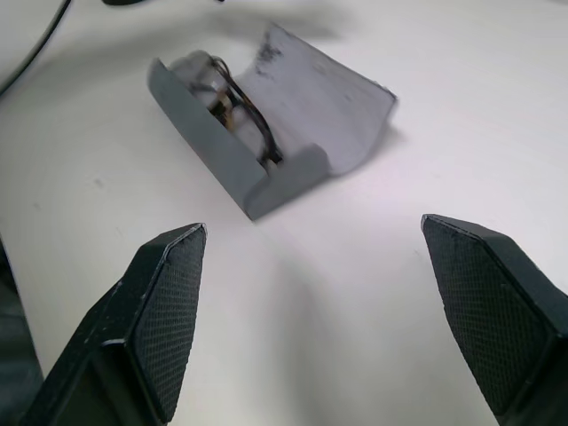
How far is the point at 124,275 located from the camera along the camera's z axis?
6.8 cm

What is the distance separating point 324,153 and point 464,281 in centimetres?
13.7

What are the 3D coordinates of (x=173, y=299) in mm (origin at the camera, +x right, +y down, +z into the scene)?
(-22, 18, 73)

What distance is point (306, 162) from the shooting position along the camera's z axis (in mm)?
201

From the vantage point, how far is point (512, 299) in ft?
0.207

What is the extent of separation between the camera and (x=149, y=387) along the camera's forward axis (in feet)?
0.199

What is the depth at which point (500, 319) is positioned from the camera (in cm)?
6.6

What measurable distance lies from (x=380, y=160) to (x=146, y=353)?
0.673 feet

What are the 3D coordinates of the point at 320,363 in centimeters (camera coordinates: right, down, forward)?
(1.7, 6.3, 14.5)

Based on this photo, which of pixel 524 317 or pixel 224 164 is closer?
pixel 524 317

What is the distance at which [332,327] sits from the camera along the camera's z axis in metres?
0.156

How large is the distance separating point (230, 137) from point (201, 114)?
0.032 meters

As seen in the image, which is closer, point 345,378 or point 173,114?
point 345,378

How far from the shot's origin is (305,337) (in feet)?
0.504

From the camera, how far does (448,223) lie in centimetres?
8.8

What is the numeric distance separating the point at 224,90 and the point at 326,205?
11.8 cm

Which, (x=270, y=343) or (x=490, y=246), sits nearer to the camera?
(x=490, y=246)

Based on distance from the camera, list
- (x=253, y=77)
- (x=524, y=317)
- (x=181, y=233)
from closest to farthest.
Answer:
(x=524, y=317)
(x=181, y=233)
(x=253, y=77)

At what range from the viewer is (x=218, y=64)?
0.274 meters

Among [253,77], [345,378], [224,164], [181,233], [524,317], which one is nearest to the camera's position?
[524,317]

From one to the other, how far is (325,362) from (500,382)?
88 mm

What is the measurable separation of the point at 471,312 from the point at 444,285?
0.044 ft

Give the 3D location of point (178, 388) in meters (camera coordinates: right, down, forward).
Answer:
(-0.022, 0.038, 0.075)
